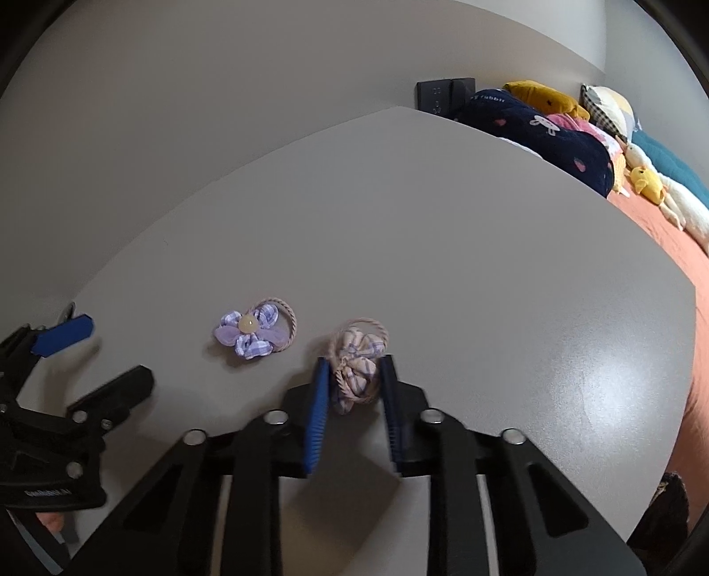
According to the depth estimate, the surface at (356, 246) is 18 cm from the camera.
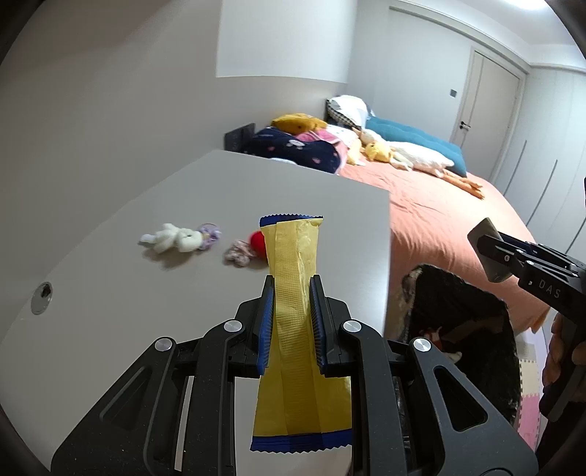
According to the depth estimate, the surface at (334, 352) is 7 cm from the camera.
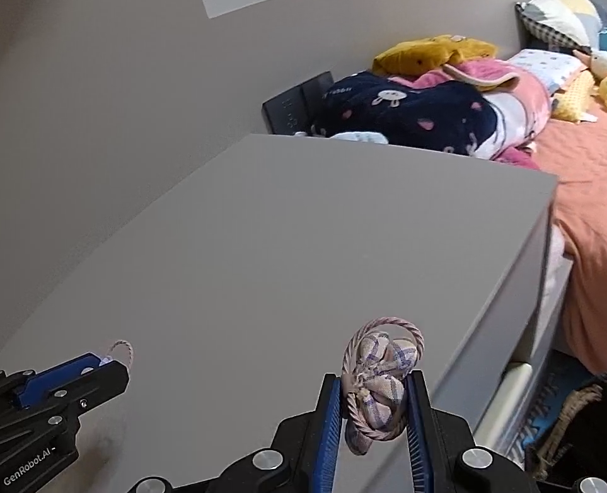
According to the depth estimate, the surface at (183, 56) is 52 cm from the camera.
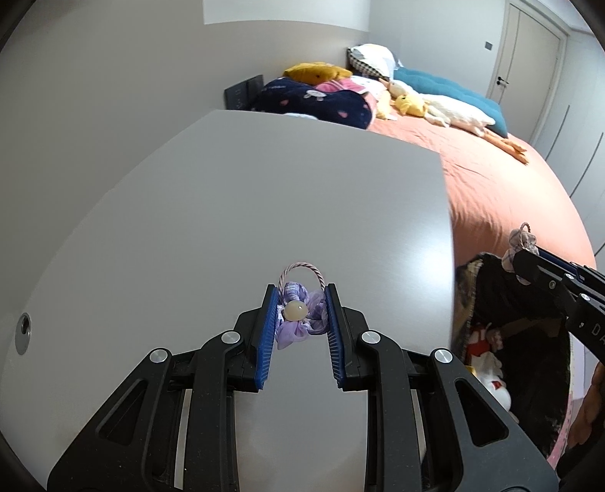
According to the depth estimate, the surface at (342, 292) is 20 cm from the camera.
